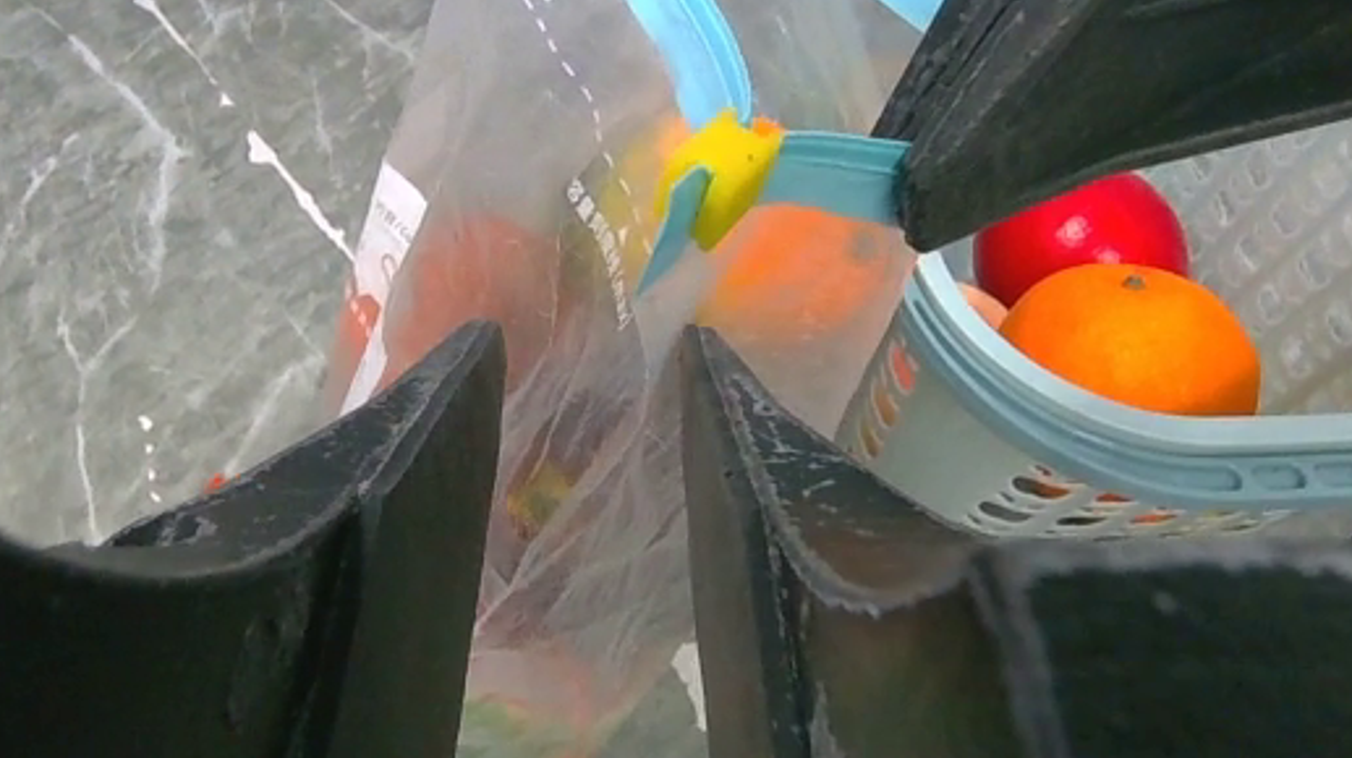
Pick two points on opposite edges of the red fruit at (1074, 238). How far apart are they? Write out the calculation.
Real size ≈ 7.5 cm
Opposite edges: (972, 258), (1175, 219)
Size in the image = √((1175 - 972)² + (258 - 219)²) = 207 px
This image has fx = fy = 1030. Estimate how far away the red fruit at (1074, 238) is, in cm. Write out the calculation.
Distance = focal length × real size / size in the image = 1030 × 7.5 / 207 = 37.3 cm
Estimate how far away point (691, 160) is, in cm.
11.9
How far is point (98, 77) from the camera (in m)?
0.479
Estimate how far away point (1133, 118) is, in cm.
13.4
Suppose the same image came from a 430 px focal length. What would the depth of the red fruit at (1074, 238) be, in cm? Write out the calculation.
Distance = focal length × real size / size in the image = 430 × 7.5 / 207 = 15.6 cm
